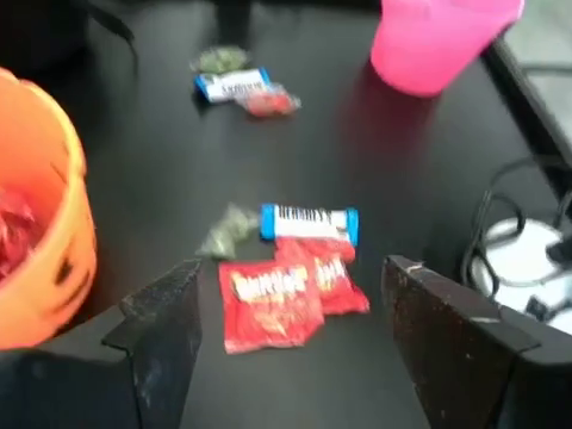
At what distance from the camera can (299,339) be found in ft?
1.021

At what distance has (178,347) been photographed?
0.077 meters

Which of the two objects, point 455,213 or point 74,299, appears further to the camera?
point 455,213

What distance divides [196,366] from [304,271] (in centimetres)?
11.5

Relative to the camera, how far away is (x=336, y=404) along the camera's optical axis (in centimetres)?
29.7

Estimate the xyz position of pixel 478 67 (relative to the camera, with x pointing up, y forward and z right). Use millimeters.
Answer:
(208, 563, 271)

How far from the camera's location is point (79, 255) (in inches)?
8.94

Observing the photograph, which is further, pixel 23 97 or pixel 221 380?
pixel 221 380

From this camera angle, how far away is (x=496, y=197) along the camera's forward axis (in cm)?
40.0

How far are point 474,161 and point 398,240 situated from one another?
0.527ft

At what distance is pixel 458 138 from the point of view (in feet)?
1.569

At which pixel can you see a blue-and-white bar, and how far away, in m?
[308,223], 0.360 m

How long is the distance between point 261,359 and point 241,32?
39.9 centimetres

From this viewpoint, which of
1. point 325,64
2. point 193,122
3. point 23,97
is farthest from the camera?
point 325,64

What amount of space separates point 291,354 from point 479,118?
389 mm

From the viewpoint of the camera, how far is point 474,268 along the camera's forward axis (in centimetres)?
34.7

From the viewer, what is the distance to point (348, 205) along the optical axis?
0.392m

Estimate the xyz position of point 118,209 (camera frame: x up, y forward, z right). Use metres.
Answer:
(0.005, 0.335, -0.149)
